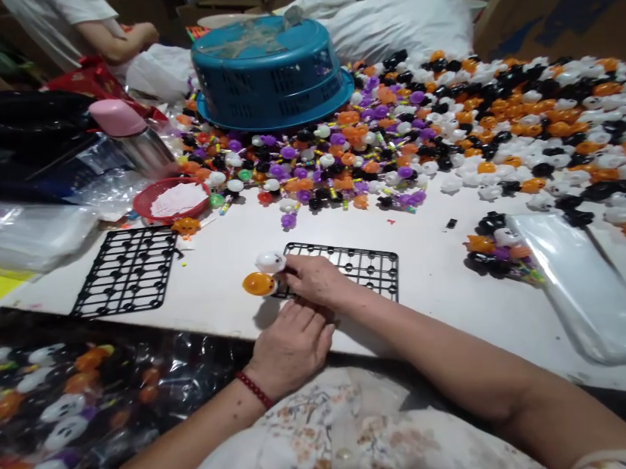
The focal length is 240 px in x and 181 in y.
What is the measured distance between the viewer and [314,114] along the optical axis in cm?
49.9

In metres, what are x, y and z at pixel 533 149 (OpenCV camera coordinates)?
(0.553, -0.285, 0.571)

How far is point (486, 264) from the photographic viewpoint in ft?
1.310

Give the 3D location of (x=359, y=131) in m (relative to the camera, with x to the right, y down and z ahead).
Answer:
(0.099, -0.295, 0.494)

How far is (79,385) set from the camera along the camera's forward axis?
402mm

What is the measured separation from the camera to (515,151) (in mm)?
572

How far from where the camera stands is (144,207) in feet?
1.613

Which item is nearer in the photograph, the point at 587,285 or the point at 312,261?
the point at 312,261

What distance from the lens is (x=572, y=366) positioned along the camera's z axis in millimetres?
333

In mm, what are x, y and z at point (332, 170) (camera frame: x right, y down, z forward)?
(42, -182, 499)

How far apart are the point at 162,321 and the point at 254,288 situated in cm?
20.8

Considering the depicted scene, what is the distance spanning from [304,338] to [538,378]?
9.36 inches

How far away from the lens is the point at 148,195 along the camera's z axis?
493mm

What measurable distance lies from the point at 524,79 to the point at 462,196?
48.8cm

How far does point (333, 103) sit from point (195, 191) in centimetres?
39.2

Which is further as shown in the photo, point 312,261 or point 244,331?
point 244,331

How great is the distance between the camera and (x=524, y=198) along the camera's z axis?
1.684 feet

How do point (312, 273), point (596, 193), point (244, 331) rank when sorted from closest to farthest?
1. point (312, 273)
2. point (244, 331)
3. point (596, 193)

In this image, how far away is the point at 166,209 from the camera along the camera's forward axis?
48.8cm

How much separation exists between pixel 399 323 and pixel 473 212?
1.209 feet

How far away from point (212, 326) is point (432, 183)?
1.888ft

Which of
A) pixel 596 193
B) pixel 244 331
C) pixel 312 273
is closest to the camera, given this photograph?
pixel 312 273
